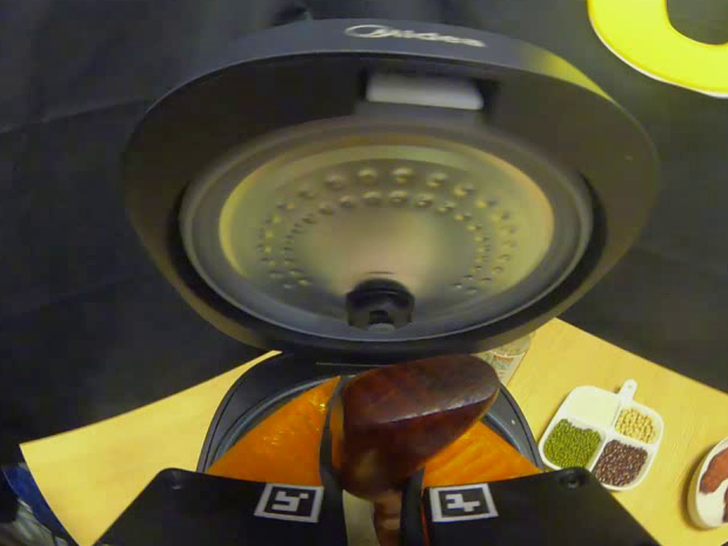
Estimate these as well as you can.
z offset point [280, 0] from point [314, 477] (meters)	0.54
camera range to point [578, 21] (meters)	0.33
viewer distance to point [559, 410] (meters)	0.39
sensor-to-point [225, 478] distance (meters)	0.07
